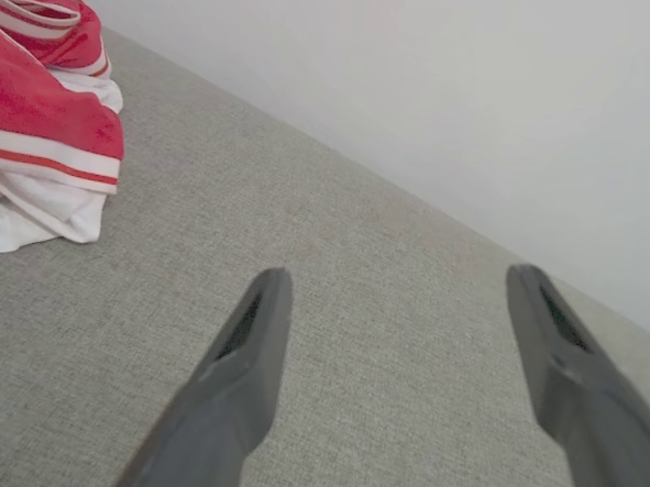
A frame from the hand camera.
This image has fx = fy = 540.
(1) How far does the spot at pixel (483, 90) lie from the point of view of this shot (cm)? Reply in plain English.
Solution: From the viewpoint of this photo, the spot at pixel (483, 90) is 54.7 centimeters away.
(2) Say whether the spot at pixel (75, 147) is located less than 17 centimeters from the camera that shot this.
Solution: No.
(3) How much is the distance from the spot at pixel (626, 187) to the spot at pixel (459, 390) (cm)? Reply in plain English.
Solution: From the spot at pixel (626, 187) to the spot at pixel (459, 390) it is 44.3 centimeters.
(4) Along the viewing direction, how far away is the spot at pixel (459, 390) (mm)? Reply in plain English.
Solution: From where the picture was taken, the spot at pixel (459, 390) is about 276 millimeters away.
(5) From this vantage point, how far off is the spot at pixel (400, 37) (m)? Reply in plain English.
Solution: In this image, the depth of the spot at pixel (400, 37) is roughly 0.528 meters.
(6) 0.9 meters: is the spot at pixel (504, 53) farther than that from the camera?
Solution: No.
